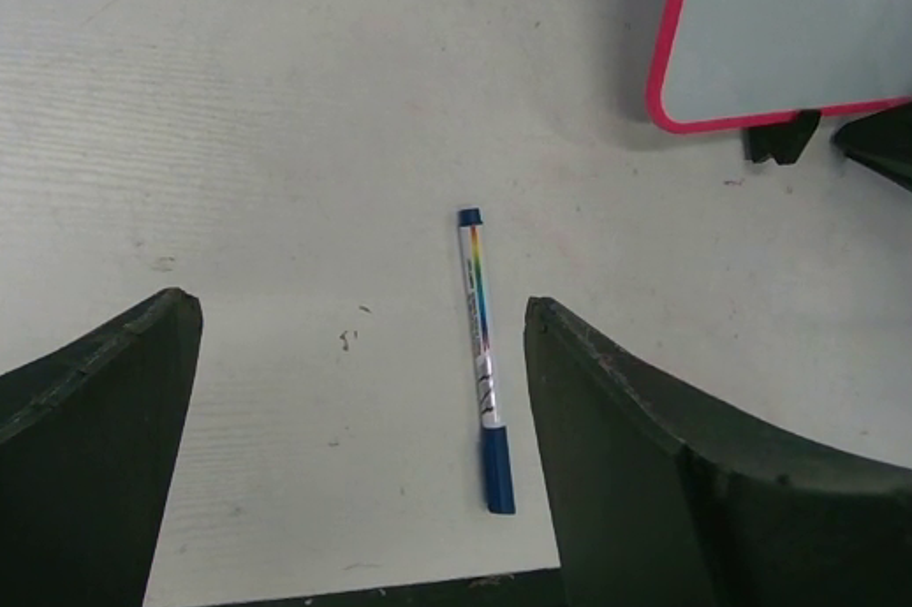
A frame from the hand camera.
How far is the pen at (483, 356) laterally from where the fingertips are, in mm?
Right: 50 mm.
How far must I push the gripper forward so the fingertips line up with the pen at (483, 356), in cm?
9.4 cm.
